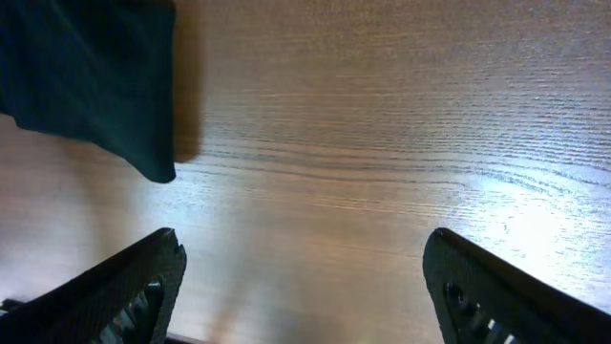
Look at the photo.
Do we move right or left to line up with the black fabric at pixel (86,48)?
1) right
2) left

2) left

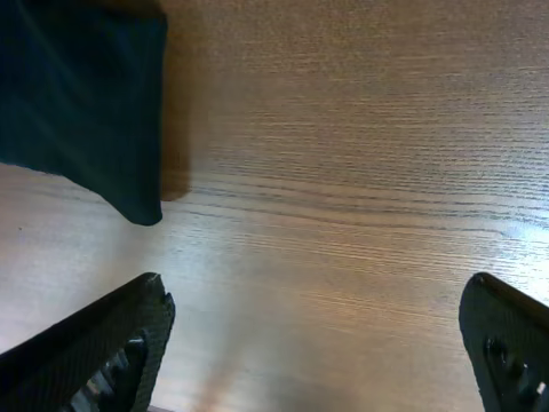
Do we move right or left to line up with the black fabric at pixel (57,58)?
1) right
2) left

2) left

